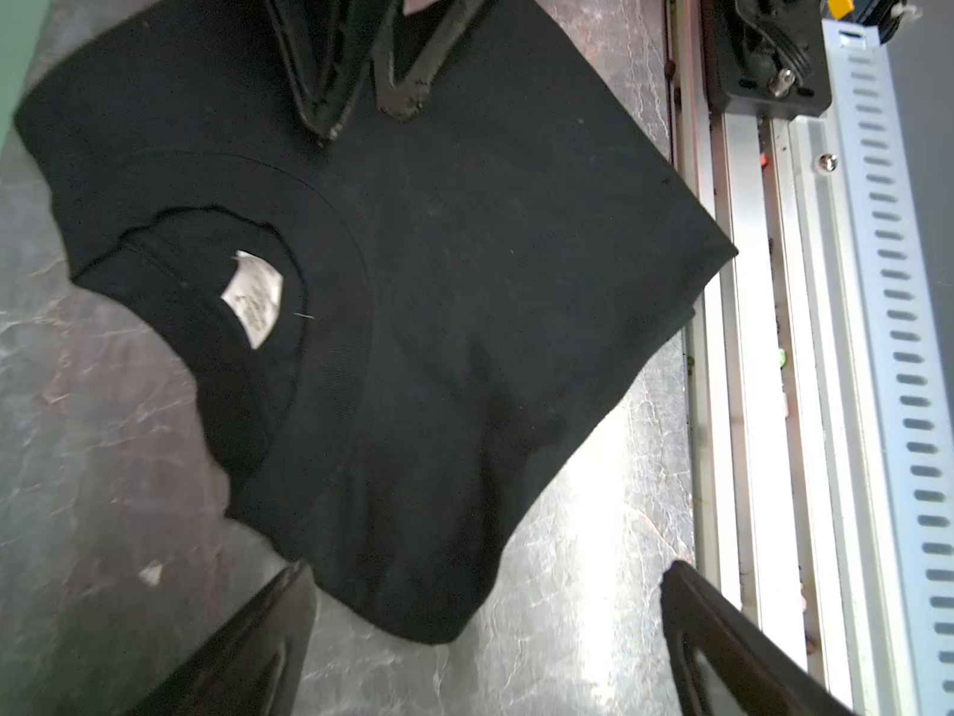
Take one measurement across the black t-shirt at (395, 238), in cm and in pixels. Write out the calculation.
True span ~ 26.1 cm
Edges: (197, 399), (597, 77)
Span in the image = sqrt((597 - 197)**2 + (399 - 77)**2) = 514 px
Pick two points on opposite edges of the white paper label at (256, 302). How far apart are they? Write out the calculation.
True span ~ 2.6 cm
Edges: (223, 291), (279, 311)
Span in the image = sqrt((279 - 223)**2 + (311 - 291)**2) = 59 px
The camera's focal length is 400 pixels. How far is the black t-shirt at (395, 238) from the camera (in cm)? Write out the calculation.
Depth = focal length * true span / span in the image = 400 * 26.1 / 514 = 20.3 cm
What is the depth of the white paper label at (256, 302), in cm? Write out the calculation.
Depth = focal length * true span / span in the image = 400 * 2.6 / 59 = 17.6 cm
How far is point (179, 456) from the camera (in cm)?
17.2
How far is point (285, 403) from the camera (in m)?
0.18
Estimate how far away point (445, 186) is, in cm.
20.8
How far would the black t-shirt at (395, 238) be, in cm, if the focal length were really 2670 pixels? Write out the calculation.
Depth = focal length * true span / span in the image = 2670 * 26.1 / 514 = 135.6 cm
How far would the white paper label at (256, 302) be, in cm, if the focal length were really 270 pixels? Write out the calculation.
Depth = focal length * true span / span in the image = 270 * 2.6 / 59 = 11.9 cm
